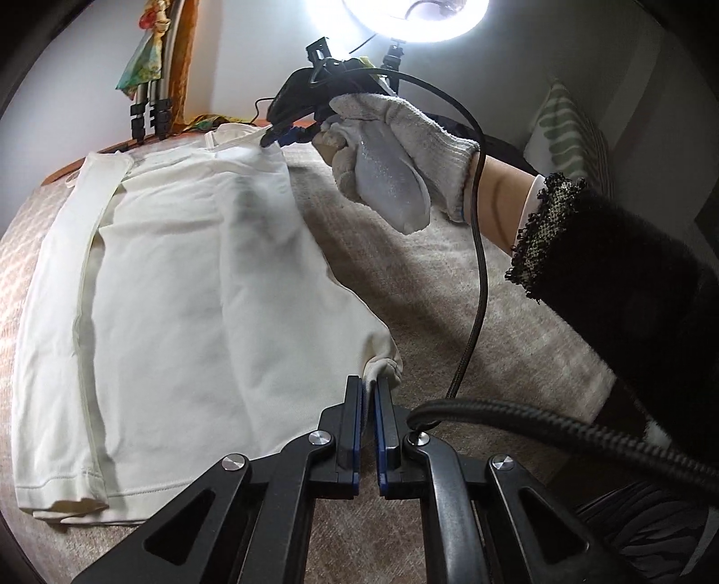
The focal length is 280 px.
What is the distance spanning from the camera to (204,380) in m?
0.132

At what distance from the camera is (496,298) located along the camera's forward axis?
0.249 m

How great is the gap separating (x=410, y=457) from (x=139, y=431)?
13.9cm

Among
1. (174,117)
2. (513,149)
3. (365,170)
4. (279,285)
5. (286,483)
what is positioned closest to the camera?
(286,483)

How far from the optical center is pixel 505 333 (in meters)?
0.224

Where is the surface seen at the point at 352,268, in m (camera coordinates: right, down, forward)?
(-0.007, -0.034, 0.219)

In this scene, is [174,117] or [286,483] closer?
[286,483]

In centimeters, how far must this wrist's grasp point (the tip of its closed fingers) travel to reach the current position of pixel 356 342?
3.2

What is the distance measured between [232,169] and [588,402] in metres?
0.462

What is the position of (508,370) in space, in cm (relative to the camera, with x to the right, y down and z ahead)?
(12.0, 4.9, 19.9)

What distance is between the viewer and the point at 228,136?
0.979 ft

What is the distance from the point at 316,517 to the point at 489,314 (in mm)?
211

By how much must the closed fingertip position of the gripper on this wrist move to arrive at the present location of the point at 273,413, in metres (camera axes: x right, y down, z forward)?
(-0.046, 0.019, 0.001)

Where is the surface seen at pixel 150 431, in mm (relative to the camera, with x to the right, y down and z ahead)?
(-113, 65, 105)

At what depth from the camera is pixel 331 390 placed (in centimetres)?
14.6

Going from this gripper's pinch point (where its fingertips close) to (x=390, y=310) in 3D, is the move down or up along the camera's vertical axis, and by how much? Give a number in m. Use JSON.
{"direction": "up", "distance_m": 0.035}

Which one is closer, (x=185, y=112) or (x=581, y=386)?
(x=581, y=386)

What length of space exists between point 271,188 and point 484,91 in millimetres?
638

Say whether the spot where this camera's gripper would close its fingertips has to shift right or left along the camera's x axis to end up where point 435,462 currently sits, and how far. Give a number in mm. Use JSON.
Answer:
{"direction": "right", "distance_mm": 21}

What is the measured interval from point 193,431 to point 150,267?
0.129 metres

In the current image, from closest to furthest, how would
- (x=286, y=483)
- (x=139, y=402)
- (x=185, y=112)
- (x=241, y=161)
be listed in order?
(x=286, y=483) < (x=139, y=402) < (x=241, y=161) < (x=185, y=112)

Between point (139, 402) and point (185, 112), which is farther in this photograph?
point (185, 112)

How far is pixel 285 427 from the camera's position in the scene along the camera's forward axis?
5.05 inches

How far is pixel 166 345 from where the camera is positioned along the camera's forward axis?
135 mm

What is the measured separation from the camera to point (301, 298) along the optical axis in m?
0.177

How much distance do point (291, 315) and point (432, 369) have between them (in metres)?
0.101

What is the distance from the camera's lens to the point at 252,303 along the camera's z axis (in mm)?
165
